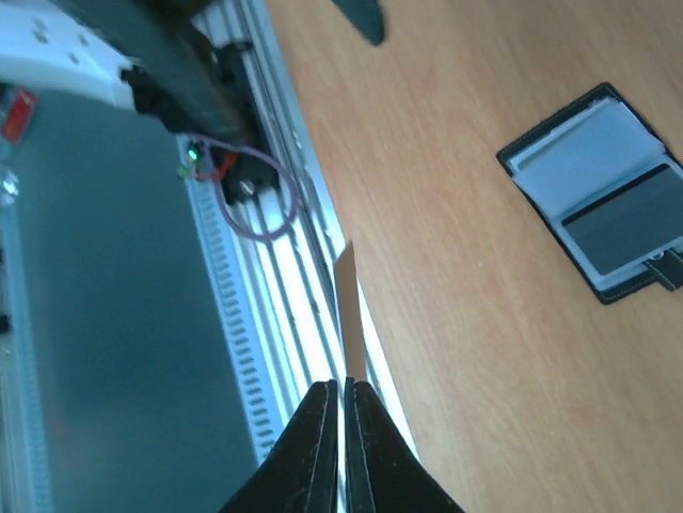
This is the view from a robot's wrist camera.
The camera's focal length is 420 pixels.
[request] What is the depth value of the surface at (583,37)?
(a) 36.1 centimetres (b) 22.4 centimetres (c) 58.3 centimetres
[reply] a
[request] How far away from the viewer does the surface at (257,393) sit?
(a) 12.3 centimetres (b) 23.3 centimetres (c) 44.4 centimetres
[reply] c
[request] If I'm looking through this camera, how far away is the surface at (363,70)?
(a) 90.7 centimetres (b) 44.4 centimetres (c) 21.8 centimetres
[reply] b
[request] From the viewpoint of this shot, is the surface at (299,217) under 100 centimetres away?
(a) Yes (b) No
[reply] a
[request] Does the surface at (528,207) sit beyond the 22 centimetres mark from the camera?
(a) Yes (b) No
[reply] a
